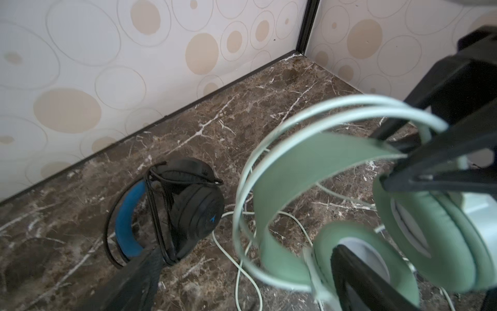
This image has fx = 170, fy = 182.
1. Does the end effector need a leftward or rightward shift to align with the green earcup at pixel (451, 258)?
Right
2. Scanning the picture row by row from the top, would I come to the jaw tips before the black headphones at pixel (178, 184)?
No
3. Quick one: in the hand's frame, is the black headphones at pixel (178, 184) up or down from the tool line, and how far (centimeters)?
Down: 9.3 cm
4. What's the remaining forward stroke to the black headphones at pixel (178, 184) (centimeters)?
19.5 cm
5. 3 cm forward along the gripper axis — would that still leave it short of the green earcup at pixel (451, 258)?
No
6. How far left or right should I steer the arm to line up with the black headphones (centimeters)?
Left: 11.7 cm
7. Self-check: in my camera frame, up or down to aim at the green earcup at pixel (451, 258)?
Down
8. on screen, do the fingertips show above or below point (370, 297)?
Above
